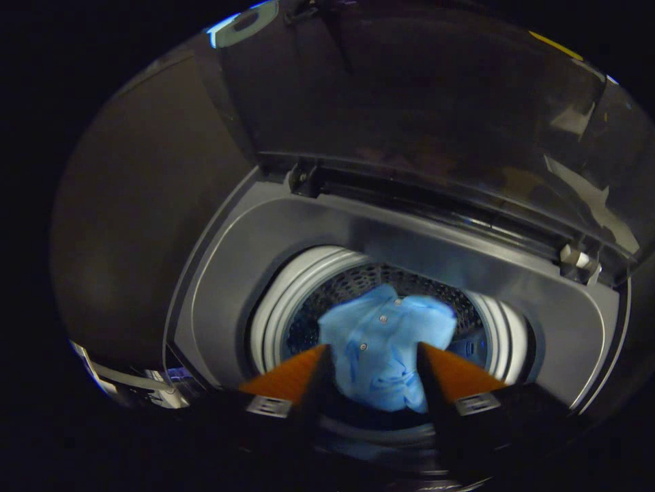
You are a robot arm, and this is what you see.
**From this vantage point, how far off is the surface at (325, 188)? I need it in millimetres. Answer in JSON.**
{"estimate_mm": 181}

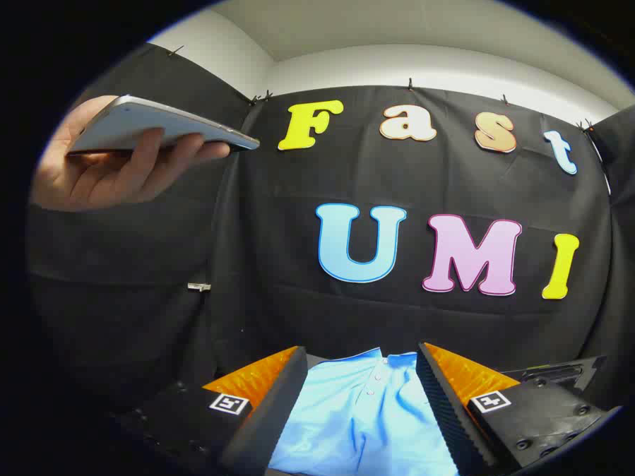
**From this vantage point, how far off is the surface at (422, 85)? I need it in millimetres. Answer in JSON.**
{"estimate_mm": 799}

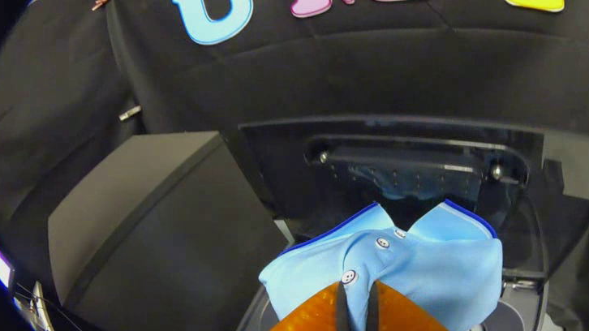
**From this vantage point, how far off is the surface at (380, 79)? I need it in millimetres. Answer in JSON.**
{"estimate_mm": 600}

